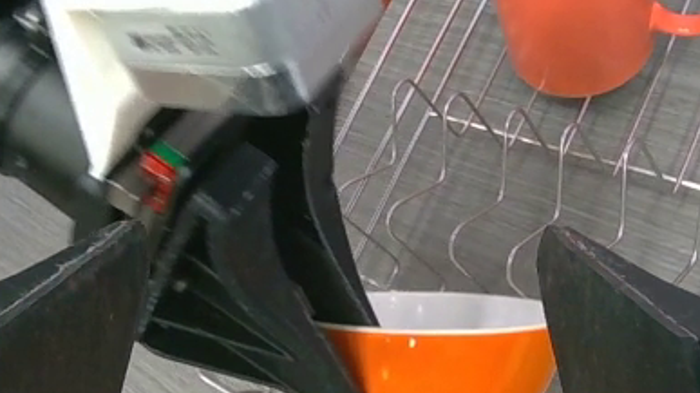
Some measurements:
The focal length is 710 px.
**So in this shot, is the orange bowl at (x=454, y=368) right or left of the orange handled mug?
[A] right [B] left**
B

**Is a 10 cm forward movement of the gripper going to undershoot the orange handled mug with the fingertips?
[A] No [B] Yes**
B

**When the orange bowl at (x=454, y=368) is moved over to the orange handled mug, does it end up farther from the camera or closer to it?
[A] closer [B] farther**
B

**Determine whether the orange bowl at (x=454, y=368) is down or up from the orange handled mug in the image.
[A] up [B] down**
B

